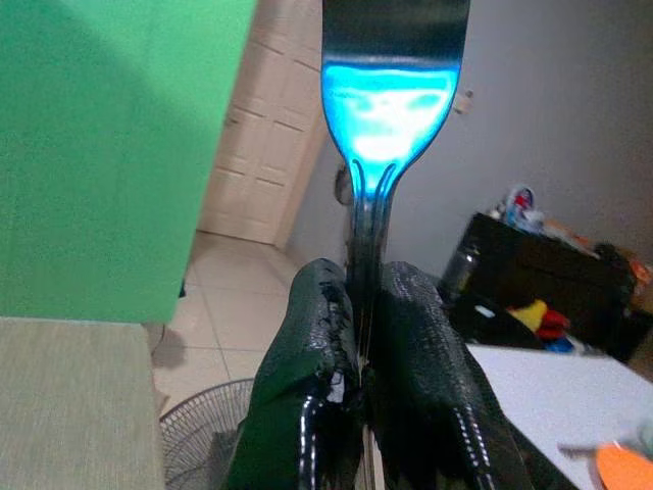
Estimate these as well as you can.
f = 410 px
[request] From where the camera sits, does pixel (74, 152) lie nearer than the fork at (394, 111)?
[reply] No.
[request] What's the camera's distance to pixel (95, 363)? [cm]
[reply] About 36.1cm.
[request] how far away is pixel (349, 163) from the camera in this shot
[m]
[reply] About 0.097m.
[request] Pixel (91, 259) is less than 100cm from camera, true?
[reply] Yes.
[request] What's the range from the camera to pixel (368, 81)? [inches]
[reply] About 4.1in.
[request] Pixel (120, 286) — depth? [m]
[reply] About 0.495m.
